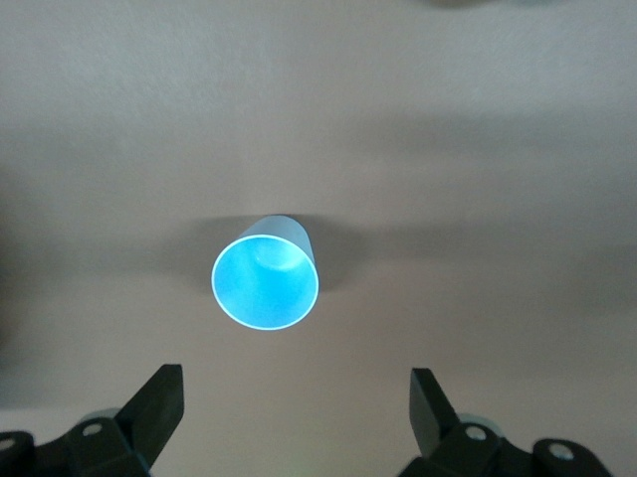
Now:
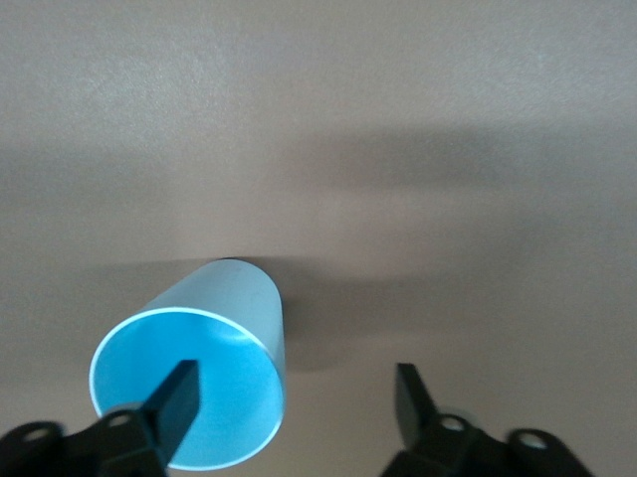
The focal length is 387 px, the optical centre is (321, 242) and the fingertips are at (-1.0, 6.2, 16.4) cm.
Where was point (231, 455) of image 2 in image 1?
[280, 322]
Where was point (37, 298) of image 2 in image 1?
[148, 240]
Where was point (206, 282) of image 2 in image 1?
[272, 226]
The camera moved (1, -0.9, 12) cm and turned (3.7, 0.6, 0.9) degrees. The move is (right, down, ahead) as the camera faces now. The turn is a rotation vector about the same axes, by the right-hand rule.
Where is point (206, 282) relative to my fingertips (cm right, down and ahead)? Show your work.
In image 1: (272, 226)
Lens distortion: small
With the camera's turn undone = (272, 226) rotated by (-3.7, -0.6, -0.9) degrees = (268, 252)
Shift in x = 268 − 206 = 62 px
Pixels from centre = 268 − 321 = -53 px
Depth = (focal length × move right − pixels from centre × move ahead) ÷ shift = (387 × 1 − (-53) × 12) ÷ 62 = (387 − (-636)) ÷ 62 = 1023 ÷ 62 = 16.5 cm
Right of the camera = (x − centre x) × depth ÷ focal length = (206 − 321) × 16.5 ÷ 387 = -4.9 cm
Down from the camera = (y − centre y) × depth ÷ focal length = (282 − 242) × 16.5 ÷ 387 = 1.7 cm
Offset = (right, down, depth) − fingertips = (-4.9, 1.7, 16.5) − (-1.0, 6.2, 16.4) = (-3.9, -4.5, 0.1) cm
Would closing now pinch that exact spot? no
